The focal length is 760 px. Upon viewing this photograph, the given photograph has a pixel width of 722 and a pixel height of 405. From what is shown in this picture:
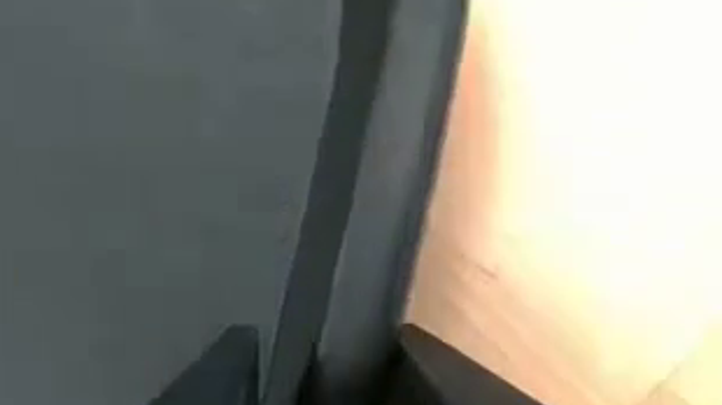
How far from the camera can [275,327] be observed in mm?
127

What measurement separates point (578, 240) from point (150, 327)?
7.4cm

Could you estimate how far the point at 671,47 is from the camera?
5.09 inches

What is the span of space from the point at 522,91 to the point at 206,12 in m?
0.058

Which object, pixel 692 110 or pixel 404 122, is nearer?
pixel 404 122

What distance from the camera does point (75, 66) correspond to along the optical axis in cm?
13.9

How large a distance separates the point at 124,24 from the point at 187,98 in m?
0.020

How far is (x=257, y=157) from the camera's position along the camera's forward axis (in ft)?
0.438

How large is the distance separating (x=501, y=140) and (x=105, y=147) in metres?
0.071

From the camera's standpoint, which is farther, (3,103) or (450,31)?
(3,103)

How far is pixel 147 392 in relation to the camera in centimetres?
12.9

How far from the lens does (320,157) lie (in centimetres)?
13.2

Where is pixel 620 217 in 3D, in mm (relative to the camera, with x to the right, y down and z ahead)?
(40, 3, 125)

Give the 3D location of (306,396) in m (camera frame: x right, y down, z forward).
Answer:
(-0.007, 0.025, 0.096)

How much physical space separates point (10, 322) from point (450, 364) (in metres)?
0.086

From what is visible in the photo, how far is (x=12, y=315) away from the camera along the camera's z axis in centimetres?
13.2

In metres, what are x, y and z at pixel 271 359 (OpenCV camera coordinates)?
(-0.015, 0.026, 0.123)

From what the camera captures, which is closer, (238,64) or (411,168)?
(411,168)

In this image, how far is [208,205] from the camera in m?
0.133

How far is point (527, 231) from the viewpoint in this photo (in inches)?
5.00

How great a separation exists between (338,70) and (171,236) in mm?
42
